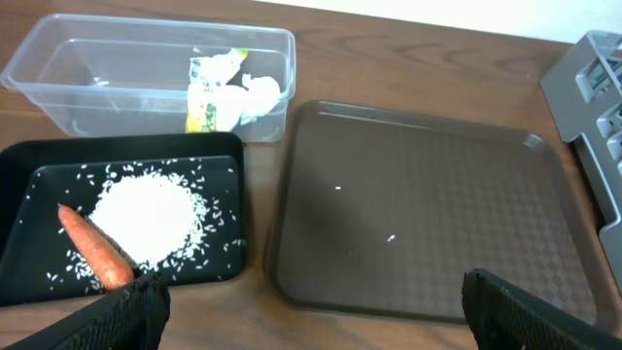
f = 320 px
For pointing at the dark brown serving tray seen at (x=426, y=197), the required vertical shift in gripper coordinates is down.
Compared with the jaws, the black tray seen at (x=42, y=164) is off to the left.
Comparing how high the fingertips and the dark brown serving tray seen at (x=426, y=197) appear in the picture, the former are lower.
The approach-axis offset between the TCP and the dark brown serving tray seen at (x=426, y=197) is 0.30 m.
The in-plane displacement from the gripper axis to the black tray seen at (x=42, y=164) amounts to 0.33 m left and 0.09 m down.
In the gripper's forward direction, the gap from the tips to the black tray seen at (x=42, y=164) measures 0.28 m.
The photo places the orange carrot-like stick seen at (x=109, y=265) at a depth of 0.31 m.
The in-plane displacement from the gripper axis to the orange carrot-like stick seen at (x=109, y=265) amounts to 0.20 m left and 0.15 m down.
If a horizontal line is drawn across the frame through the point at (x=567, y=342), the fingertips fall above it.
